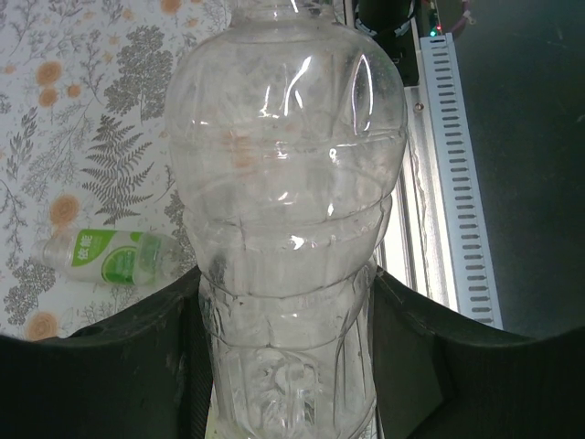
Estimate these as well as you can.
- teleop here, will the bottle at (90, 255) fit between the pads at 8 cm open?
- Yes.
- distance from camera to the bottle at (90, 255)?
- 37.3 cm.
